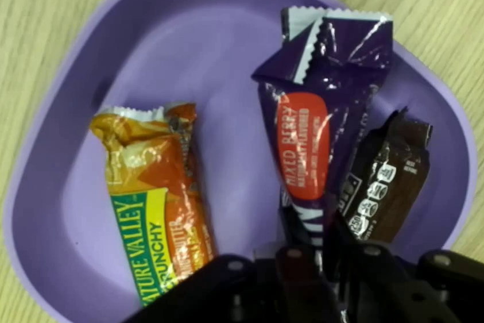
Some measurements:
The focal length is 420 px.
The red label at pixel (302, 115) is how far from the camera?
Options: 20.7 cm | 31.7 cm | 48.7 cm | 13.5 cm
13.5 cm
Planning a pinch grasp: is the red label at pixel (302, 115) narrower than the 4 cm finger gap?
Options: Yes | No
Yes
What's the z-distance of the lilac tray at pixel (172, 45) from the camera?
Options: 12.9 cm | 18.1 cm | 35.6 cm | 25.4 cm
18.1 cm
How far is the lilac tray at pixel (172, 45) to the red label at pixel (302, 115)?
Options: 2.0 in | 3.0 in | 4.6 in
3.0 in
